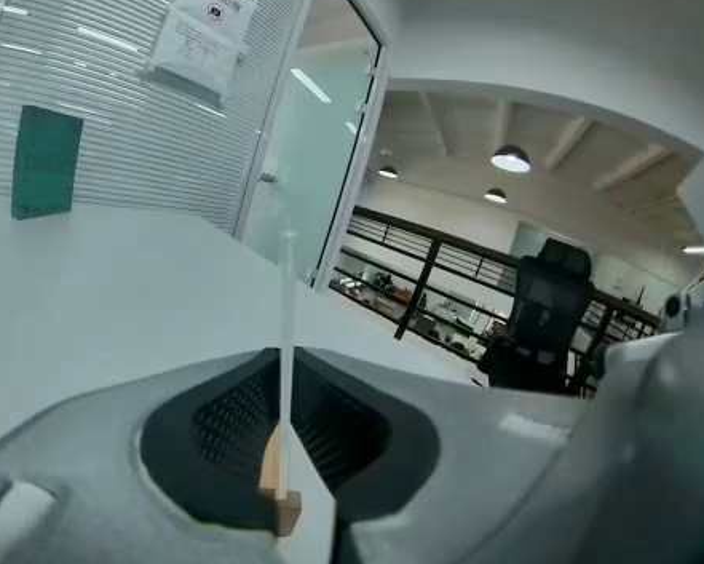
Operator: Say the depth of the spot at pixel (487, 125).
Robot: about 363.9 cm
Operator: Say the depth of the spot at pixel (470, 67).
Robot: about 137.6 cm
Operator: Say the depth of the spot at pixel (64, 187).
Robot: about 28.8 cm
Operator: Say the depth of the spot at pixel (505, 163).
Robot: about 272.8 cm
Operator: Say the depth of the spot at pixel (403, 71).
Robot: about 156.7 cm
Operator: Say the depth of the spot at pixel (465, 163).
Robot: about 474.7 cm
